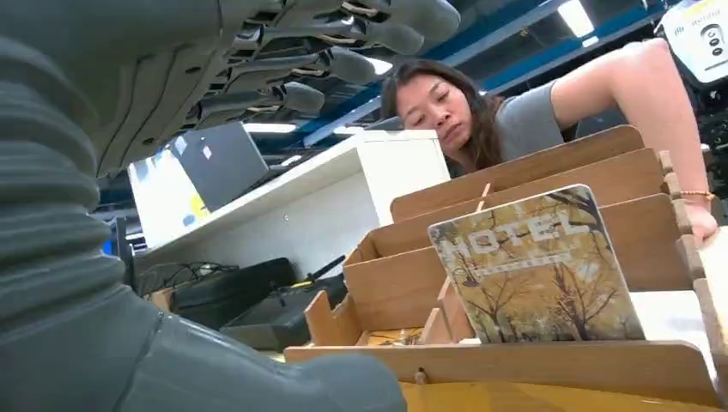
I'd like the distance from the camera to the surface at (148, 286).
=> The depth is 38.3 inches.
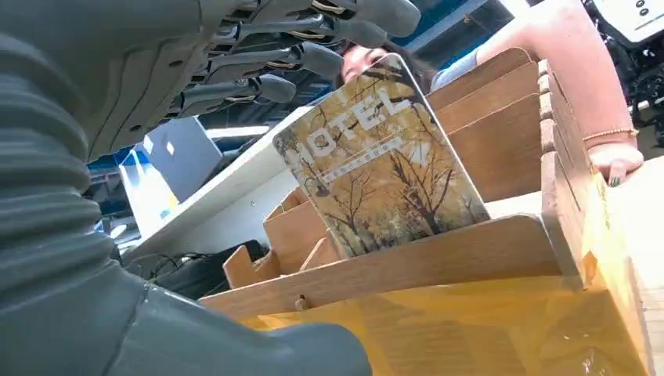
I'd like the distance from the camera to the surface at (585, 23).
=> The depth is 17.9 inches.
